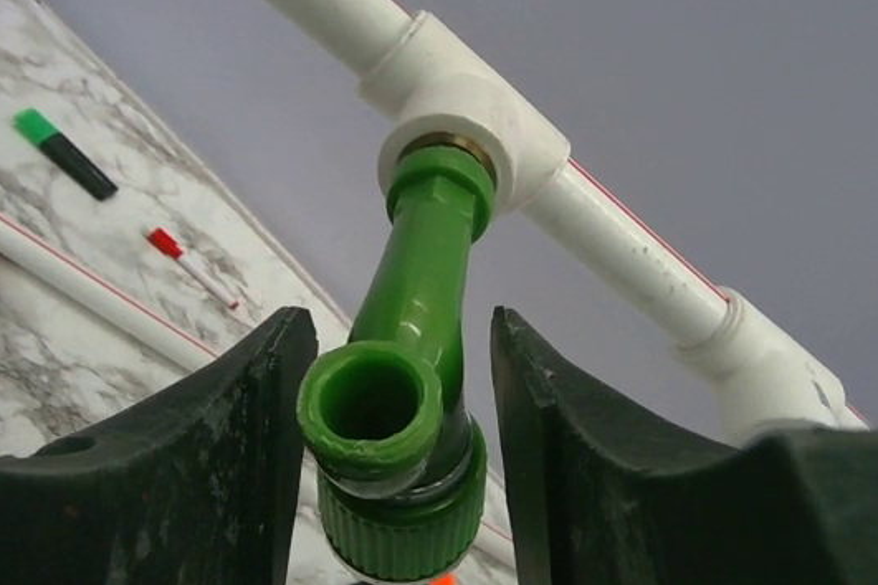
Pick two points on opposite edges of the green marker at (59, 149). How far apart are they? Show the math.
Real size ≈ 10.8 cm
Edges: (19, 112), (110, 196)
Apparent size = √((110 - 19)² + (196 - 112)²) = 124 px
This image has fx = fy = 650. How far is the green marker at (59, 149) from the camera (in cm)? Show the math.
Distance from the camera = focal length · real size / apparent size = 650 · 10.8 / 124 = 56.6 cm
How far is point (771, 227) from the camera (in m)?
0.553
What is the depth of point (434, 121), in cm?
17.1
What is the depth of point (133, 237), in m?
0.596
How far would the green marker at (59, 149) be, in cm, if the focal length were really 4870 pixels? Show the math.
Distance from the camera = focal length · real size / apparent size = 4870 · 10.8 / 124 = 424.2 cm
